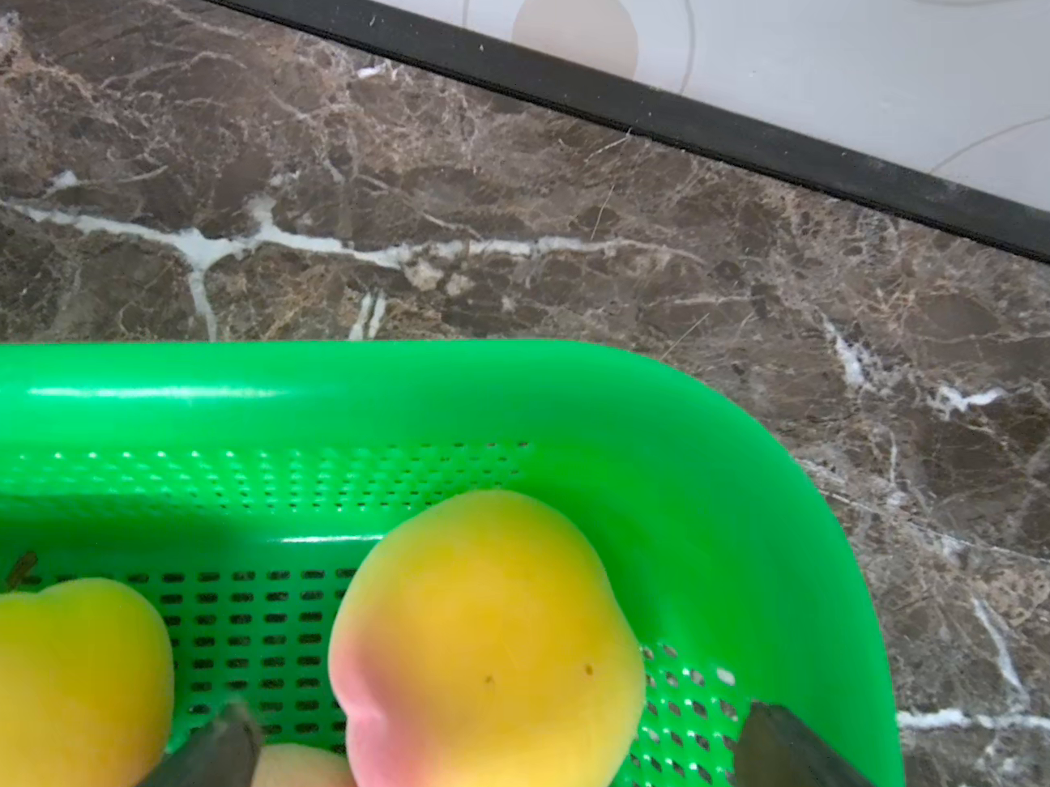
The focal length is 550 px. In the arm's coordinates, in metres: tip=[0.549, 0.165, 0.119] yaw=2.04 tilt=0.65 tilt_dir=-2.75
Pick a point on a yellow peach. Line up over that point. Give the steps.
Yellow peach: pixel (484, 675)
Spot straight below the gripper: (498, 705)
Error right in the picture ≈ -0.003 m
Error up in the picture ≈ 0.005 m
Picture right, in the arm's axes = (cos(yaw), sin(yaw)) = (cos(2.04), sin(2.04)) = (-0.452, 0.892)
Picture up, in the arm's axes = (-sin(yaw), cos(yaw)) = (-0.892, -0.452)
Move = error right × picture right + error up × picture up = -0.003 × (-0.452, 0.892) + 0.005 × (-0.892, -0.452) = (-0.003, -0.005) m
New position = tip + move = (0.549, 0.165) + (-0.003, -0.005) = (0.546, 0.160) m
Distance to move = √((-0.003)² + (-0.005)²) = 0.006 m
Lined up already (within 0.02 m)? 0.006 < 0.02, so yes
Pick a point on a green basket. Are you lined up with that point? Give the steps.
Green basket: pixel (230, 390)
Spot straight below the gripper: (498, 705)
Error right in the picture ≈ -0.052 m
Error up in the picture ≈ 0.057 m
Picture right, in the arm's axes = (cos(yaw), sin(yaw)) = (cos(2.04), sin(2.04)) = (-0.452, 0.892)
Picture up, in the arm's axes = (-sin(yaw), cos(yaw)) = (-0.892, -0.452)
Move = error right × picture right + error up × picture up = -0.052 × (-0.452, 0.892) + 0.057 × (-0.892, -0.452) = (-0.027, -0.072) m
New position = tip + move = (0.549, 0.165) + (-0.027, -0.072) = (0.522, 0.093) m
Distance to move = √((-0.027)² + (-0.072)²) = 0.077 m
Lined up (within 0.02 m)? 0.077 ≥ 0.02, so no
